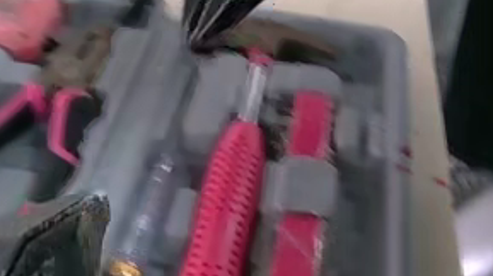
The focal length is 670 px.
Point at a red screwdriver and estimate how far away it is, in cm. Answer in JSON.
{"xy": [214, 266], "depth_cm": 22.7}
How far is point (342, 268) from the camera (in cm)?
24.4
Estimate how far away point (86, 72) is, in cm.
30.3
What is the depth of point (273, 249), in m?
0.24
